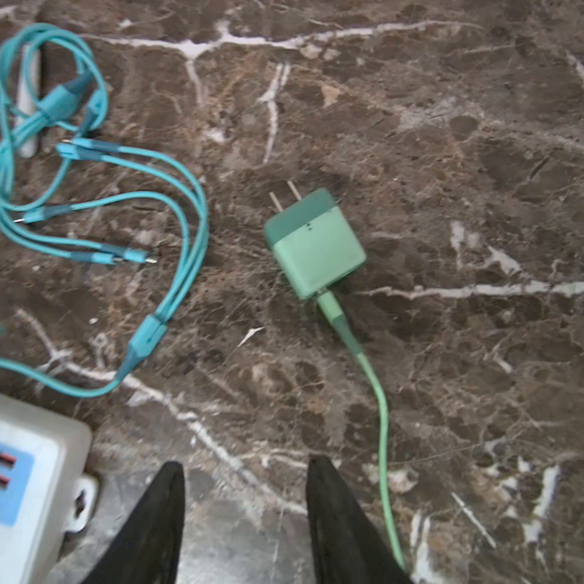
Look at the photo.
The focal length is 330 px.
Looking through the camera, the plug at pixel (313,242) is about 0.18 m away.
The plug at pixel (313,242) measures 0.04 m across.
